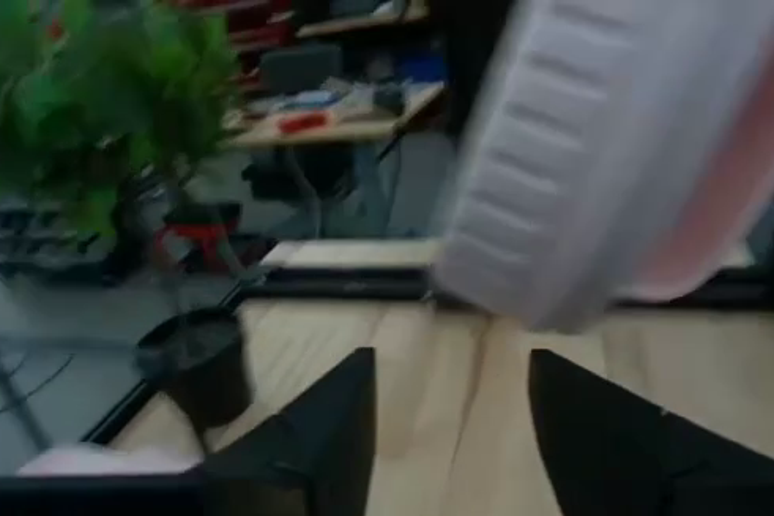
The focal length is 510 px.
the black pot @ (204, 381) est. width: 9.2 centimeters.
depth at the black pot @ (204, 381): 52.0 centimeters.
